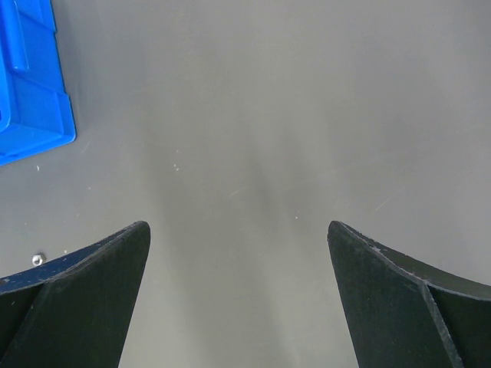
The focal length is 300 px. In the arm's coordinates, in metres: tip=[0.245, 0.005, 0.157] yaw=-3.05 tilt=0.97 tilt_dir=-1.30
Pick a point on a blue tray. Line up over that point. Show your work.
Blue tray: at (36, 118)
Going straight down, the gripper lands at: (277, 219)
Offset right in the picture ≈ -0.231 m
Offset up in the picture ≈ 0.099 m
Picture right, in the arm's axes = (cos(yaw), sin(yaw)) = (cos(-3.05), sin(-3.05)) = (-0.996, -0.091)
Picture up, in the arm's axes = (-sin(yaw), cos(yaw)) = (0.091, -0.996)
Move = offset right · picture right + offset up · picture up = -0.231 · (-0.996, -0.091) + 0.099 · (0.091, -0.996) = (0.239, -0.078) m
Target = tip + move = (0.245, 0.005) + (0.239, -0.078) = (0.484, -0.073) m
Length of the move = √(0.239² + (-0.078)²) = 0.251 m
Lined up before moving (within 0.02 m)? 0.251 ≥ 0.02, so no
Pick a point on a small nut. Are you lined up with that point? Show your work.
Small nut: at (36, 257)
Going straight down, the gripper lands at: (277, 219)
Offset right in the picture ≈ -0.287 m
Offset up in the picture ≈ -0.048 m
Picture right, in the arm's axes = (cos(yaw), sin(yaw)) = (cos(-3.05), sin(-3.05)) = (-0.996, -0.091)
Picture up, in the arm's axes = (-sin(yaw), cos(yaw)) = (0.091, -0.996)
Move = offset right · picture right + offset up · picture up = -0.287 · (-0.996, -0.091) + (-0.048) · (0.091, -0.996) = (0.281, 0.074) m
Target = tip + move = (0.245, 0.005) + (0.281, 0.074) = (0.526, 0.079) m
Length of the move = √(0.281² + 0.074²) = 0.291 m
Lined up (within 0.02 m)? 0.291 ≥ 0.02, so no
